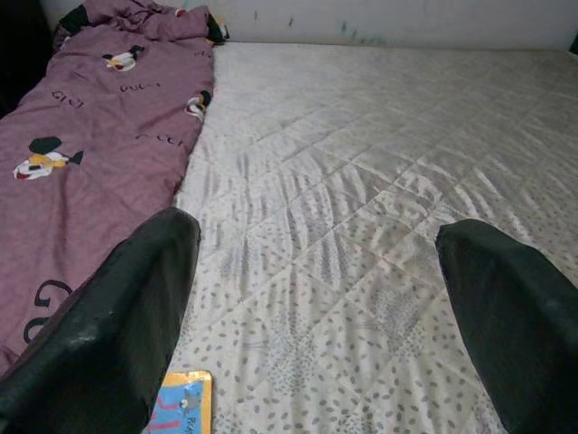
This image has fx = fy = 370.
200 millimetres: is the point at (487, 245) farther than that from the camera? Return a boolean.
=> false
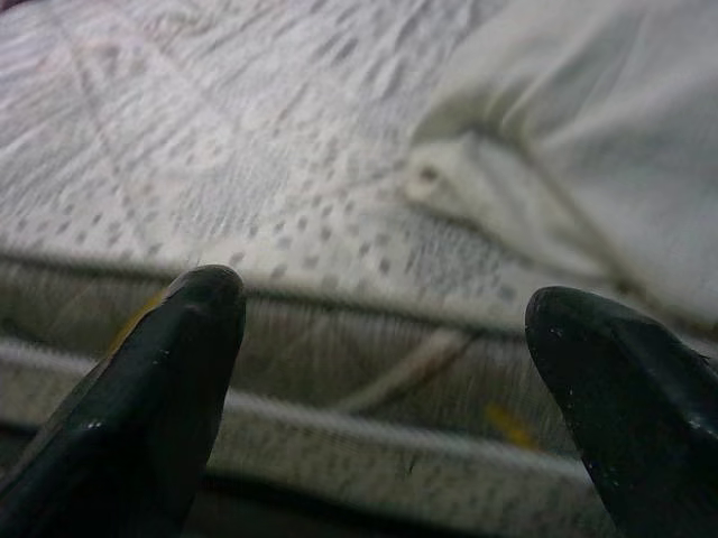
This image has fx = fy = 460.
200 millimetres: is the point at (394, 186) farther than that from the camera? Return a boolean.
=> true
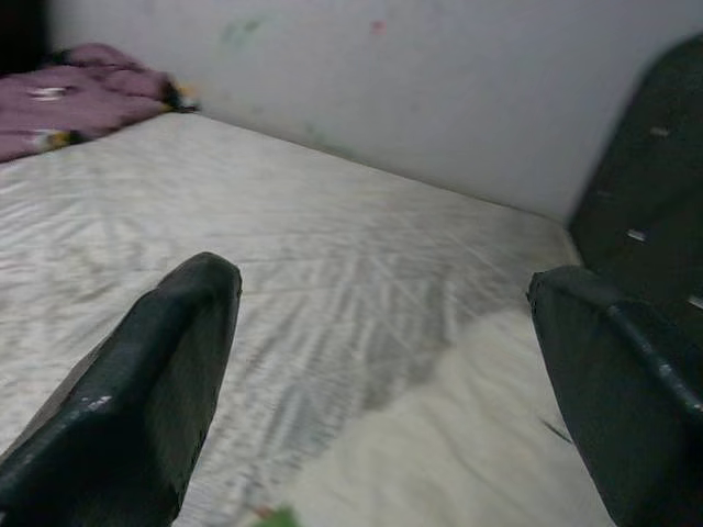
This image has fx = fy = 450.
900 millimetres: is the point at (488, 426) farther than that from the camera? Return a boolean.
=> false
